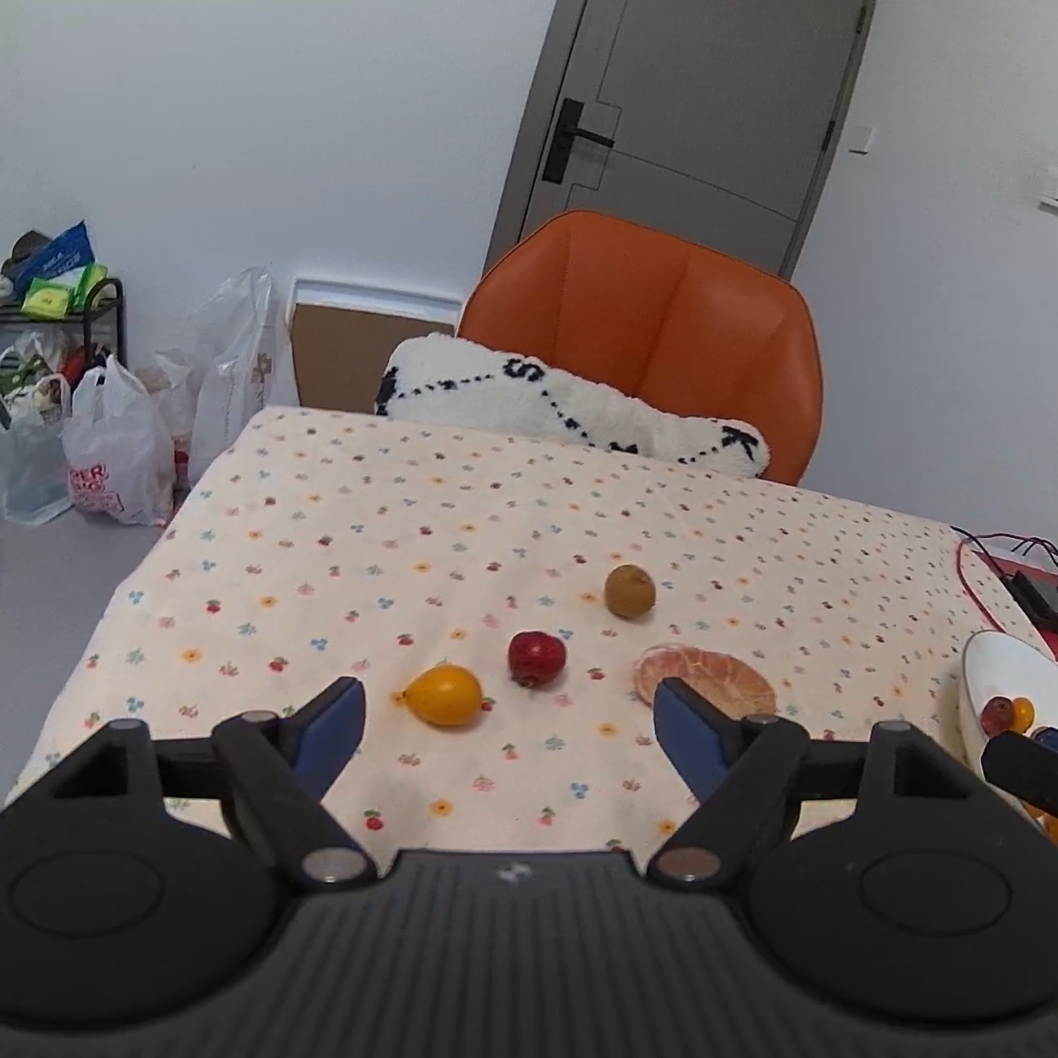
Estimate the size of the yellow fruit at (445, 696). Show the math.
True size ~ 2.6 cm
Edge pixels: (421, 718), (473, 673)
Size in pixels = sqrt((473 - 421)**2 + (718 - 673)**2) = 69 px
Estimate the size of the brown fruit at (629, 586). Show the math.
True size ~ 2.7 cm
Edge pixels: (629, 565), (629, 618)
Size in pixels = 618 - 565 = 53 px
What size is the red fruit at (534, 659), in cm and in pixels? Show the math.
True size ~ 2.4 cm
Edge pixels: (508, 659), (566, 659)
Size in pixels = 566 - 508 = 58 px
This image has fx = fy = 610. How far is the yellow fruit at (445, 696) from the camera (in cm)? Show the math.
Distance = focal length * true size / size in pixels = 610 * 2.6 / 69 = 23.0 cm
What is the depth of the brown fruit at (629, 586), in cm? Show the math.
Distance = focal length * true size / size in pixels = 610 * 2.7 / 53 = 31.1 cm
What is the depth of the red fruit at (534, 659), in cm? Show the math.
Distance = focal length * true size / size in pixels = 610 * 2.4 / 58 = 25.2 cm
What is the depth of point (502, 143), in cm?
127.9
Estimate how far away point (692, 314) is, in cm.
73.8
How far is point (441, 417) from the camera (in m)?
0.671
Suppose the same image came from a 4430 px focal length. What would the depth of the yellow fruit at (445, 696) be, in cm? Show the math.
Distance = focal length * true size / size in pixels = 4430 * 2.6 / 69 = 166.9 cm
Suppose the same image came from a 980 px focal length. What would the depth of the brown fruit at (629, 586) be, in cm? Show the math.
Distance = focal length * true size / size in pixels = 980 * 2.7 / 53 = 49.9 cm
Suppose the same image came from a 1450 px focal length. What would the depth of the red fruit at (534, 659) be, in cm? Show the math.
Distance = focal length * true size / size in pixels = 1450 * 2.4 / 58 = 60.0 cm
